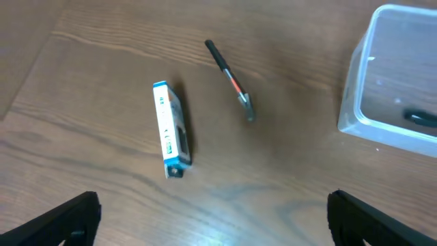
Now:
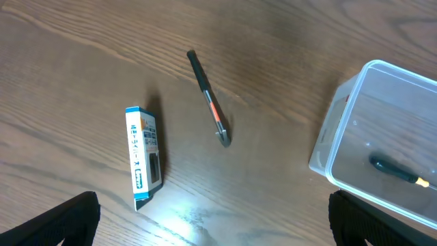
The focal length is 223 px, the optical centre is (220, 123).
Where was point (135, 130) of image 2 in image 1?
[162, 101]
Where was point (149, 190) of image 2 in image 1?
[179, 157]
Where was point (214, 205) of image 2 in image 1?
[246, 179]
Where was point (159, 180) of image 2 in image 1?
[187, 155]
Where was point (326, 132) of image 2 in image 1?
[349, 88]
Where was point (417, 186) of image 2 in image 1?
out of view
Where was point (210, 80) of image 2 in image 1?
[229, 63]
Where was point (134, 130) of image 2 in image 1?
[162, 101]
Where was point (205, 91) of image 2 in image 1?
[225, 69]
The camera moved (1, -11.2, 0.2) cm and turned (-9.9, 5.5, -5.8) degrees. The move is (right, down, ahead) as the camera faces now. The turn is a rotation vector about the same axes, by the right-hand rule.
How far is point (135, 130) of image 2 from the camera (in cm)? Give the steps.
In image 1: (162, 101)
Lens distortion: small
With the camera's turn undone = (162, 101) rotated by (9.9, -5.5, 5.8) degrees = (141, 52)
Disparity in y = 52 - 130 = -78 px
Pixels from centre = 52 - 123 = -71 px
Depth = (focal length · move down - pixels from centre · move ahead) / disparity = (223 · (-11.2) - (-71) · 0.2) / (-78) = (-2497.6 - (-14.2)) / (-78) = -2483.4 / (-78) = 31.8 cm
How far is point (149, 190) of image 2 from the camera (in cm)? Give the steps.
In image 1: (179, 157)
Lens distortion: small
With the camera's turn undone = (179, 157) rotated by (9.9, -5.5, 5.8) degrees = (156, 113)
Disparity in y = 113 - 190 = -77 px
Pixels from centre = 113 - 123 = -10 px
Depth = (focal length · move down - pixels from centre · move ahead) / disparity = (223 · (-11.2) - (-10) · 0.2) / (-77) = (-2497.6 - (-2)) / (-77) = -2495.6 / (-77) = 32.4 cm
